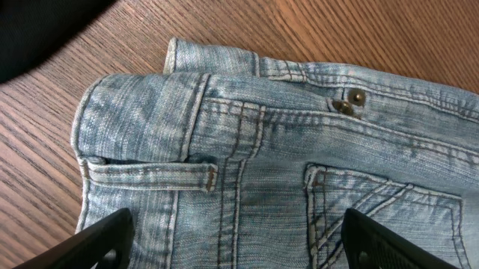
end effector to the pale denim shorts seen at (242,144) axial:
2.0 centimetres
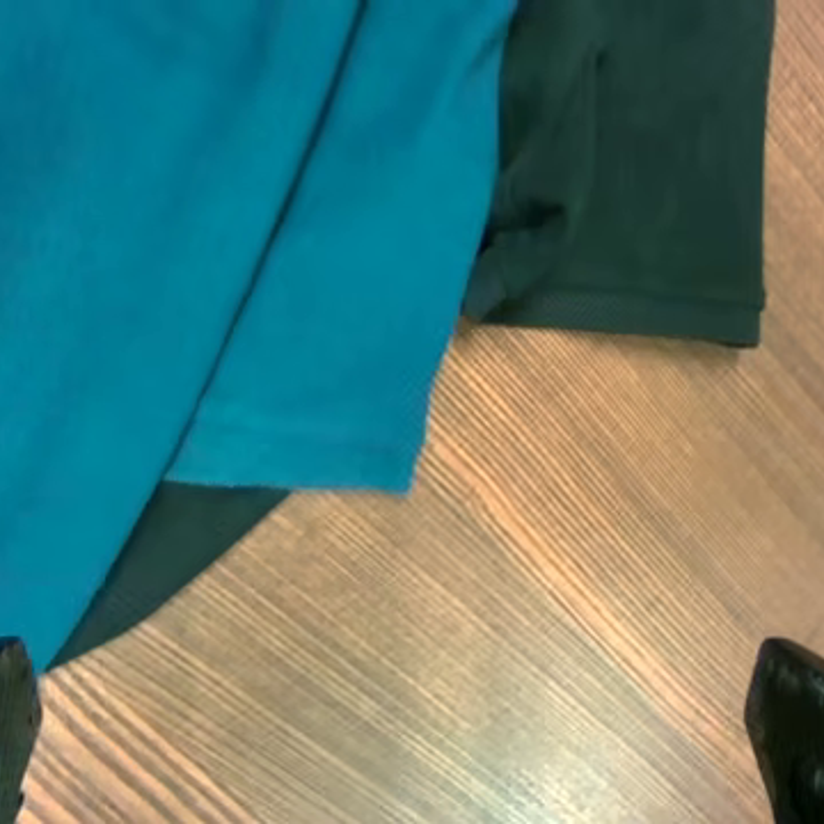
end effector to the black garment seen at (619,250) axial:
19.5 centimetres
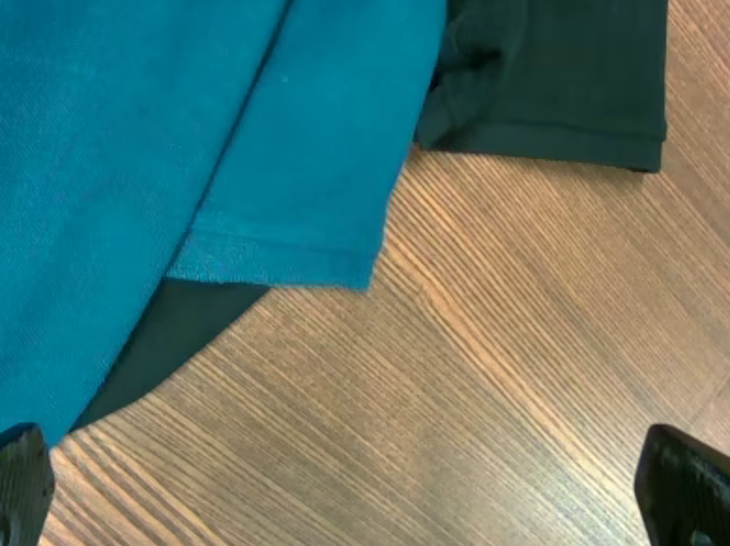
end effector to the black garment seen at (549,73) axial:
19.7 centimetres
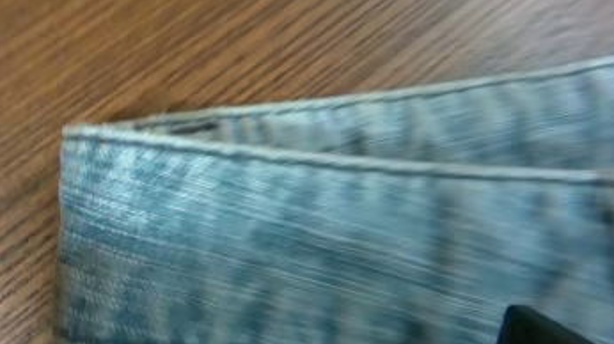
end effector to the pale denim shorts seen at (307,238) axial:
4.0 centimetres
